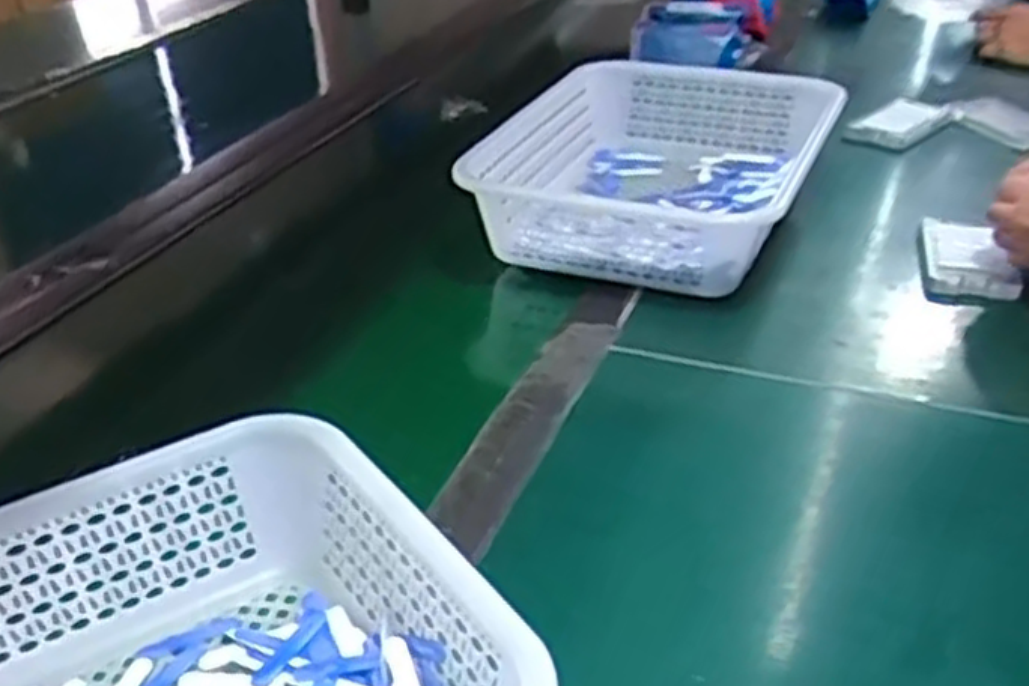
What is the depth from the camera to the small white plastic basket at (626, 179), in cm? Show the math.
Edge pixels: (460, 156), (797, 191)
Physical size parallel to the image plane ≈ 30.6 cm
Size in the image = √((797 − 460)² + (191 − 156)²) = 339 px
Focal length ≈ 1020 px
Distance = focal length × physical size / size in the image = 1020 × 30.6 / 339 = 92.1 cm
